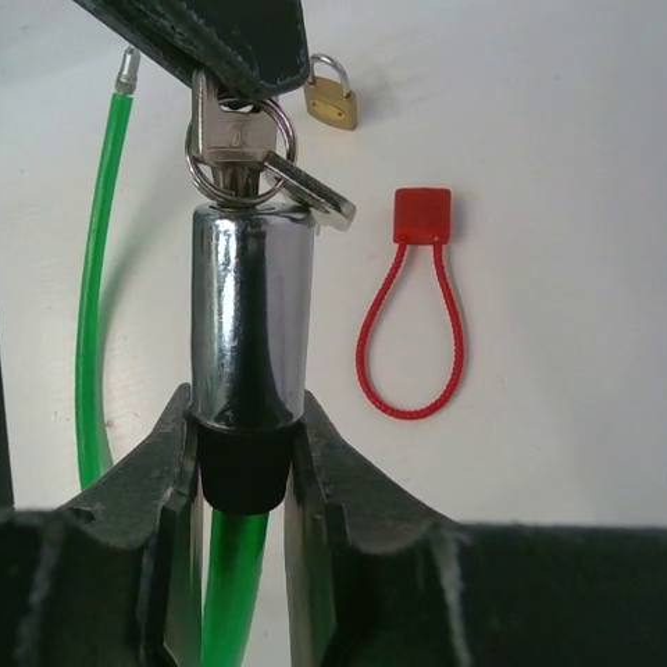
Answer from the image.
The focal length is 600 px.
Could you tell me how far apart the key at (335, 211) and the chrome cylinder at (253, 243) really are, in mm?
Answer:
roughly 18 mm
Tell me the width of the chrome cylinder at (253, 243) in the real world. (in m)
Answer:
I'd say 0.020 m.
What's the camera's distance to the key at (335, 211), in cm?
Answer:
Its depth is about 10.5 cm.
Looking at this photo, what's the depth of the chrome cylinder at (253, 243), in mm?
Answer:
98 mm from the camera.
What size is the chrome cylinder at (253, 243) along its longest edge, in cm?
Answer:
I'd say 3.9 cm.
